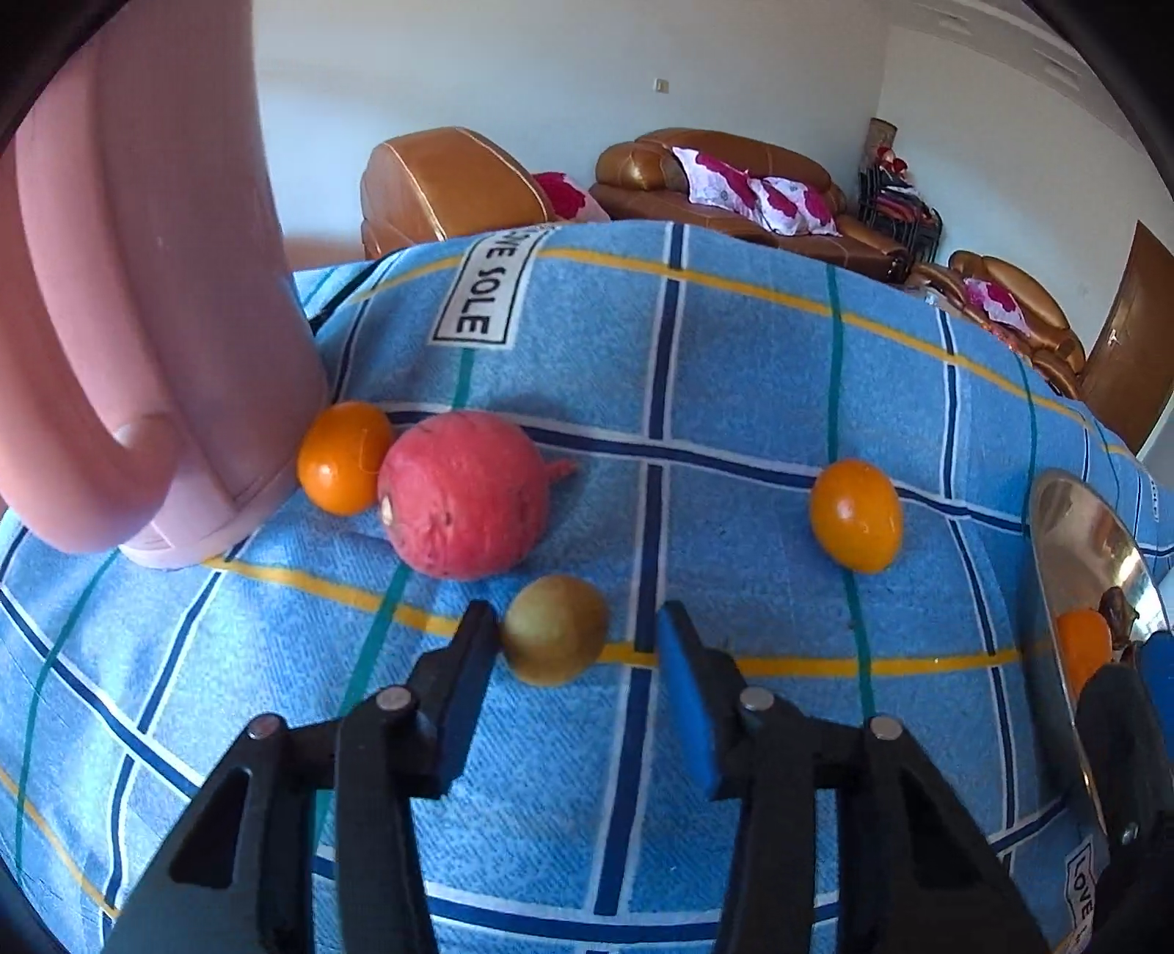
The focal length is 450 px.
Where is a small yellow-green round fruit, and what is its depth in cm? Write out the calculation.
Position in the image: (556, 630)
Opposite edges: (500, 630), (607, 630)
Apparent span = 607 − 500 = 107 px
Actual span ≈ 2.7 cm
Distance = focal length × actual span ÷ apparent span = 450 × 2.7 ÷ 107 = 11.4 cm
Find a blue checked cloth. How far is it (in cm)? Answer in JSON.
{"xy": [734, 368], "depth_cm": 17.0}
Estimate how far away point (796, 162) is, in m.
2.100
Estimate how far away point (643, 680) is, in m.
0.118
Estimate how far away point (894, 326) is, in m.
0.167
